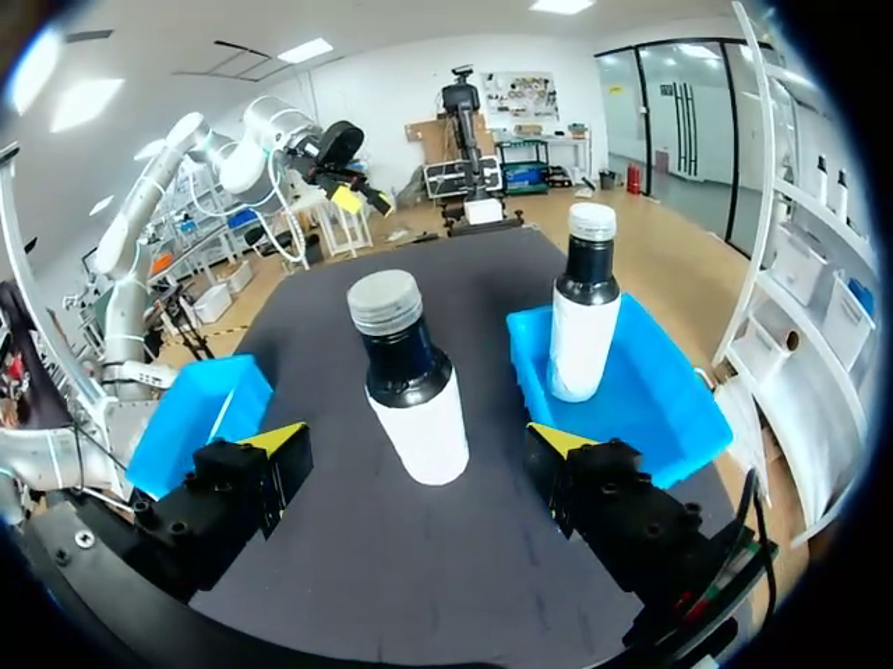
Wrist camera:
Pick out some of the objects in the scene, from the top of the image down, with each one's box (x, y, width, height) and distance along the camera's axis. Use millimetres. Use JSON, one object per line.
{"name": "white pegboard", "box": [480, 72, 80, 52], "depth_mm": 3135}
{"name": "cardboard box", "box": [405, 114, 90, 50], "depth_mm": 3225}
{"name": "red fire extinguisher", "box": [626, 164, 14, 31], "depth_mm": 2905}
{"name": "black bottle", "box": [548, 203, 73, 200], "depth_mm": 213}
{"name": "blue plastic tray", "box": [227, 209, 33, 21], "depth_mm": 3593}
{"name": "white storage bin", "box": [226, 261, 28, 33], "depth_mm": 2740}
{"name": "black bottle", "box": [347, 270, 122, 215], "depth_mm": 176}
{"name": "white storage bin", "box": [194, 284, 39, 41], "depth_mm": 2300}
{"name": "blue plastic tray", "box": [506, 294, 227, 194], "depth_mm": 264}

